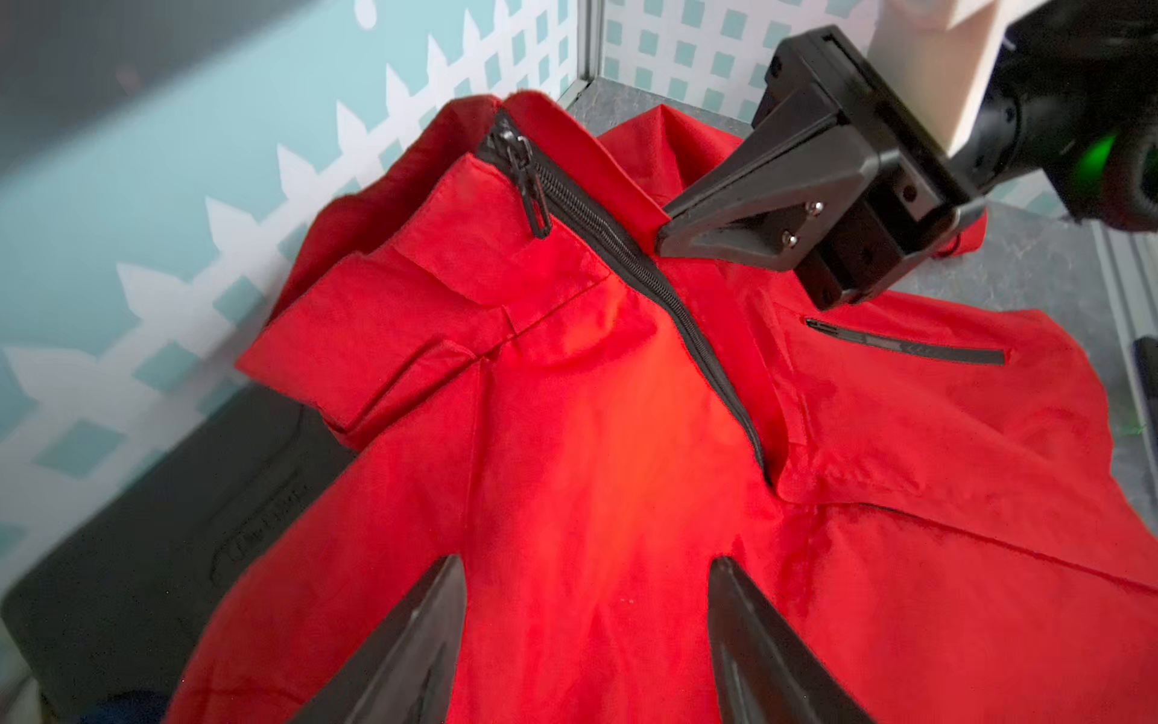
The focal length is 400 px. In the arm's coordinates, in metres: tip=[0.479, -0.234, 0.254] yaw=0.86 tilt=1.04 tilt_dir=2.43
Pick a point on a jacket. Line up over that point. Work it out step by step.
Jacket: at (605, 415)
Going straight down, the gripper lands at: (582, 604)
Offset right in the picture ~ 0.010 m
Offset up in the picture ~ 0.069 m
Picture right, in the arm's axes = (cos(yaw), sin(yaw)) = (cos(0.86), sin(0.86)) = (0.652, 0.758)
Picture up, in the arm's axes = (-sin(yaw), cos(yaw)) = (-0.758, 0.652)
Move = offset right * picture right + offset up * picture up = 0.010 * (0.652, 0.758) + 0.069 * (-0.758, 0.652) = (-0.046, 0.053) m
New position = tip + move = (0.479, -0.234) + (-0.046, 0.053) = (0.433, -0.181) m
Distance to move = sqrt((-0.046)**2 + 0.053**2) = 0.070 m
Already lined up (within 0.02 m)? 0.070 >= 0.02, so no
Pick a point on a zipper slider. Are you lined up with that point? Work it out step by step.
Zipper slider: at (512, 144)
Going straight down, the gripper lands at: (582, 604)
Offset right in the picture ~ -0.024 m
Offset up in the picture ~ 0.118 m
Picture right, in the arm's axes = (cos(yaw), sin(yaw)) = (cos(0.86), sin(0.86)) = (0.652, 0.758)
Picture up, in the arm's axes = (-sin(yaw), cos(yaw)) = (-0.758, 0.652)
Move = offset right * picture right + offset up * picture up = -0.024 * (0.652, 0.758) + 0.118 * (-0.758, 0.652) = (-0.105, 0.059) m
New position = tip + move = (0.479, -0.234) + (-0.105, 0.059) = (0.374, -0.175) m
Distance to move = sqrt((-0.105)**2 + 0.059**2) = 0.120 m
Lined up (within 0.02 m)? 0.120 >= 0.02, so no
